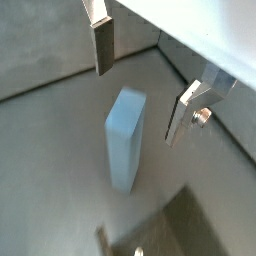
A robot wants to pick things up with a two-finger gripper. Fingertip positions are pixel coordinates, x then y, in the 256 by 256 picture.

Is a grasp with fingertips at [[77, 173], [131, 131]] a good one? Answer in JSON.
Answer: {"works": false, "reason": "finger_hits_object"}

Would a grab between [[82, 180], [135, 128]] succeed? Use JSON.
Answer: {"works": false, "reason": "finger_hits_object"}

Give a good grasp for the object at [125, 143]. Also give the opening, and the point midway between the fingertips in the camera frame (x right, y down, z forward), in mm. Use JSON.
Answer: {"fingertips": [[101, 158], [147, 117]], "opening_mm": 64, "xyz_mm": [1, 6, 167]}

